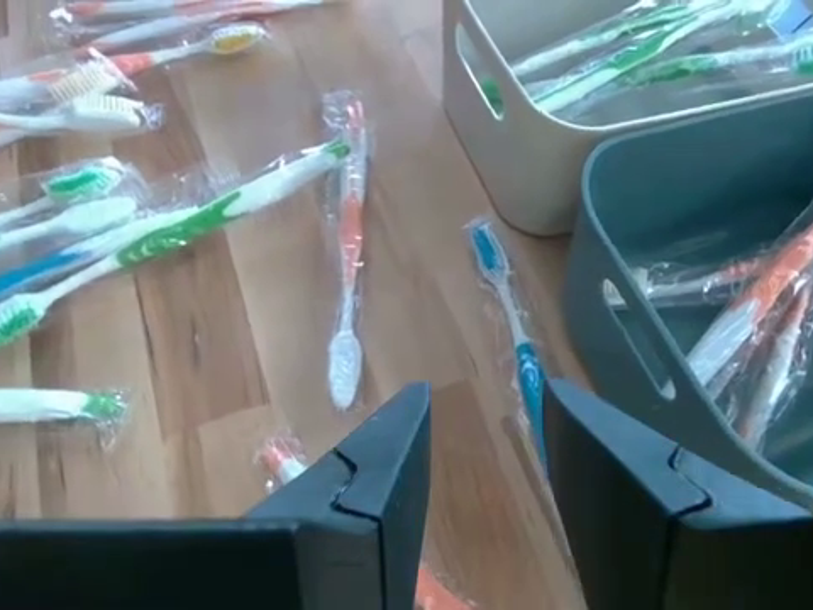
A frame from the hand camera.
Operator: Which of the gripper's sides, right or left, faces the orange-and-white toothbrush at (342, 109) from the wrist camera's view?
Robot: left
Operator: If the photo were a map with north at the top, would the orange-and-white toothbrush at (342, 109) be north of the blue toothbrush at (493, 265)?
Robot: yes
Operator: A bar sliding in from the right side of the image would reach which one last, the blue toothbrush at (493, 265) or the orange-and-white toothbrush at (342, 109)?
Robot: the orange-and-white toothbrush
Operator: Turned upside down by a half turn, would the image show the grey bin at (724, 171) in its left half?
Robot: yes
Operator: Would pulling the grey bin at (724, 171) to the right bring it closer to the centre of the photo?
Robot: no
